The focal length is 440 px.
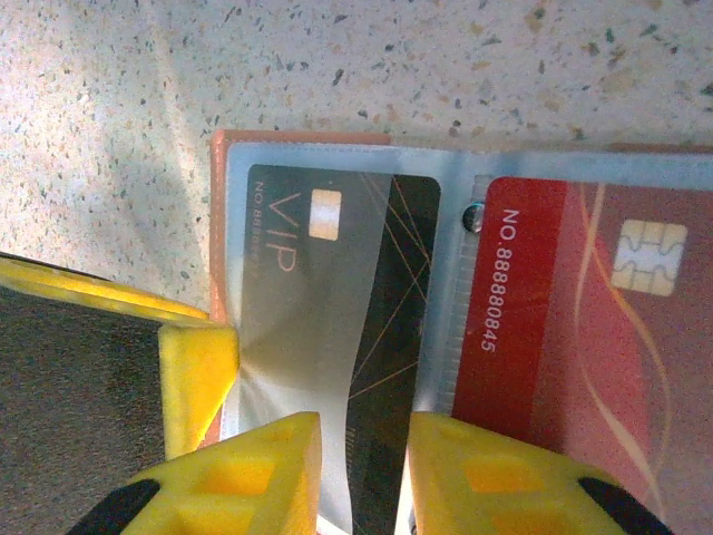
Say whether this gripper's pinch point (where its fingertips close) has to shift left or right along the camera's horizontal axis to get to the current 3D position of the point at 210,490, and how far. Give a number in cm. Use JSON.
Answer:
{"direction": "left", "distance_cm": 2.5}

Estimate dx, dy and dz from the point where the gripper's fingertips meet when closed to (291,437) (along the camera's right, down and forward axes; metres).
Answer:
(-0.013, -0.005, -0.015)

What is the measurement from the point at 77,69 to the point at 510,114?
183 mm

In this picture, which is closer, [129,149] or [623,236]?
[623,236]

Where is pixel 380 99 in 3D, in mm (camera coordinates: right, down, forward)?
(5, -41, 103)

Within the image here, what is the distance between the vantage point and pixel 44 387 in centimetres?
7.7

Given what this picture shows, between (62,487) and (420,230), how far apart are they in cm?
8.4

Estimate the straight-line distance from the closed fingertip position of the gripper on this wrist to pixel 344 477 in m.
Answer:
0.017

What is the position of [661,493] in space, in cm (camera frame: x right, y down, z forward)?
(5.0, 3.6, 7.1)

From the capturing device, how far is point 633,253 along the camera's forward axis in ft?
0.240

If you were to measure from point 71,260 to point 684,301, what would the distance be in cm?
21.6

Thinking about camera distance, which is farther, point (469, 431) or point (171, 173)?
point (171, 173)

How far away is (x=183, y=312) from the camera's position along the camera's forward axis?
0.134 meters

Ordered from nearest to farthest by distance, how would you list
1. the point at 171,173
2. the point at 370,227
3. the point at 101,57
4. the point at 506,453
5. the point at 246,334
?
the point at 506,453 < the point at 370,227 < the point at 246,334 < the point at 171,173 < the point at 101,57

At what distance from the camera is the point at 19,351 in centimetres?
7.4

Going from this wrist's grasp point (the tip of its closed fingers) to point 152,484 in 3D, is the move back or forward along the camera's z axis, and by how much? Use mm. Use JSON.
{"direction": "back", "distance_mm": 30}

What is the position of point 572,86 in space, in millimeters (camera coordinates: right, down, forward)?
(40, -35, 81)

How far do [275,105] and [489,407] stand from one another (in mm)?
95

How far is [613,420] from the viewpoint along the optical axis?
7.4cm

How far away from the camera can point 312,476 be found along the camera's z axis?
8.0 cm

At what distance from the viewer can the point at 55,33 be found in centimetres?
18.9

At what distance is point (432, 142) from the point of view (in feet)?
0.317

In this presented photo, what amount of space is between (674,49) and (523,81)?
24mm

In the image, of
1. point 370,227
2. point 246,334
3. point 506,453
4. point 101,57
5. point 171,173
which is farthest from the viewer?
point 101,57

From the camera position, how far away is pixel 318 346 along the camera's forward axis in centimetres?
10.4

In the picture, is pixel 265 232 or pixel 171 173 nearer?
pixel 265 232

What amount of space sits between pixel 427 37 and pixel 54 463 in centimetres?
11.4
